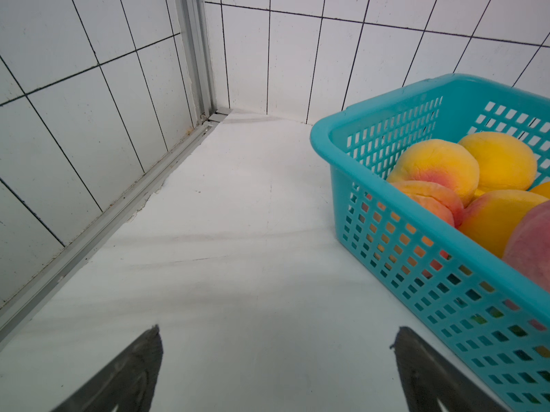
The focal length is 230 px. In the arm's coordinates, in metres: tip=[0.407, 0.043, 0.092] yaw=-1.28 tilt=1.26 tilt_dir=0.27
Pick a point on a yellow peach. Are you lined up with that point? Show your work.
Yellow peach: pixel (506, 159)
Spot straight below the gripper: (264, 382)
Offset right in the picture ≈ 0.215 m
Offset up in the picture ≈ 0.147 m
Picture right, in the arm's axes = (cos(yaw), sin(yaw)) = (cos(-1.28), sin(-1.28)) = (0.287, -0.958)
Picture up, in the arm's axes = (-sin(yaw), cos(yaw)) = (0.958, 0.287)
Move = offset right * picture right + offset up * picture up = 0.215 * (0.287, -0.958) + 0.147 * (0.958, 0.287) = (0.203, -0.164) m
New position = tip + move = (0.407, 0.043) + (0.203, -0.164) = (0.610, -0.121) m
Distance to move = sqrt(0.203^2 + (-0.164)^2) = 0.261 m
Lined up (within 0.02 m)? 0.261 >= 0.02, so no
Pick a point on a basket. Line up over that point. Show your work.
Basket: pixel (517, 335)
Spot straight below the gripper: (264, 382)
Offset right in the picture ≈ 0.129 m
Offset up in the picture ≈ 0.008 m
Picture right, in the arm's axes = (cos(yaw), sin(yaw)) = (cos(-1.28), sin(-1.28)) = (0.287, -0.958)
Picture up, in the arm's axes = (-sin(yaw), cos(yaw)) = (0.958, 0.287)
Move = offset right * picture right + offset up * picture up = 0.129 * (0.287, -0.958) + 0.008 * (0.958, 0.287) = (0.045, -0.121) m
New position = tip + move = (0.407, 0.043) + (0.045, -0.121) = (0.452, -0.078) m
Distance to move = sqrt(0.045^2 + (-0.121)^2) = 0.129 m
Lined up already (within 0.02 m)? 0.129 >= 0.02, so no
